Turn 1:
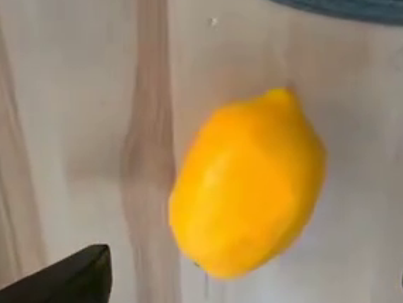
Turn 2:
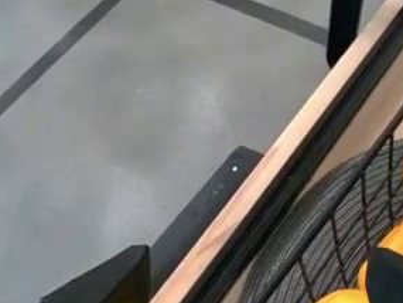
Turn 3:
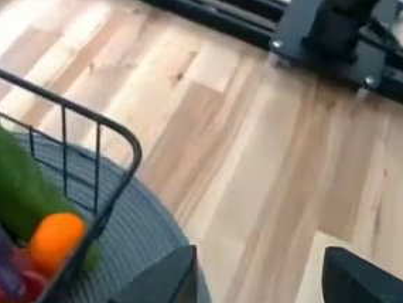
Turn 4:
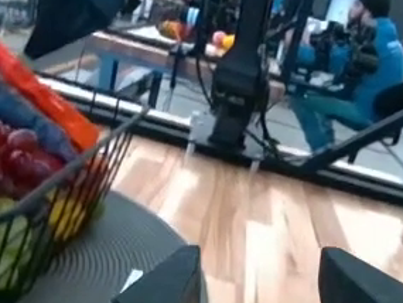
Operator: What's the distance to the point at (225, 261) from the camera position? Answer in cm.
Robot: ~45.6 cm.
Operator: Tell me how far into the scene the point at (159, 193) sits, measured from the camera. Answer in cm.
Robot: ~56.9 cm.
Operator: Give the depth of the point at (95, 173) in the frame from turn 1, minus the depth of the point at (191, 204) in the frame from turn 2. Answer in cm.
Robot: -61.6 cm.
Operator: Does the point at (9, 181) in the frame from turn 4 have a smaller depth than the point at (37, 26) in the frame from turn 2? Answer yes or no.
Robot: Yes.
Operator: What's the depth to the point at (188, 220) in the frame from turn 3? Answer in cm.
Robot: ~38.7 cm.
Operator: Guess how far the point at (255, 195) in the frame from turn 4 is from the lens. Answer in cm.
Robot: ~64.0 cm.
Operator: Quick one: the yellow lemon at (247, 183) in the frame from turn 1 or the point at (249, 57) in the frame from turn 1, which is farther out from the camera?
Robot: The point at (249, 57) in the frame from turn 1.
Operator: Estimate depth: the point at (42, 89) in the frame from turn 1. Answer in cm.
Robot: ~17.8 cm.
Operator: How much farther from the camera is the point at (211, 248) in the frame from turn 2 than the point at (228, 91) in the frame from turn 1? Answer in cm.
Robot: 16.8 cm.
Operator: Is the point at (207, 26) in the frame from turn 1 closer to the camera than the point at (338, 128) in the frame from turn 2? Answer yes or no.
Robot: Yes.
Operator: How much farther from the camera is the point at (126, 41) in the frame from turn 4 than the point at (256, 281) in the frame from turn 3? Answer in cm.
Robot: 141.5 cm.
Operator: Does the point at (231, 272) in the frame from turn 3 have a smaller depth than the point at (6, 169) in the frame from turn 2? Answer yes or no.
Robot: Yes.
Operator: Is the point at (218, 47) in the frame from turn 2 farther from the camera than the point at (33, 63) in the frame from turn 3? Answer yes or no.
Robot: Yes.
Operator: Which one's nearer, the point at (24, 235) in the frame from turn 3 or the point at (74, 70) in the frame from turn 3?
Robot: The point at (24, 235) in the frame from turn 3.
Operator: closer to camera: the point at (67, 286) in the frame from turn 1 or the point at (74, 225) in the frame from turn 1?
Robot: The point at (67, 286) in the frame from turn 1.
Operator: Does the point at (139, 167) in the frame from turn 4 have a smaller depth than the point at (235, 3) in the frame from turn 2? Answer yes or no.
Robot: Yes.
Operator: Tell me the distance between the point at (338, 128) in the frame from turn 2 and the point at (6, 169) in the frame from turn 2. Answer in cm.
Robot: ~137.4 cm.
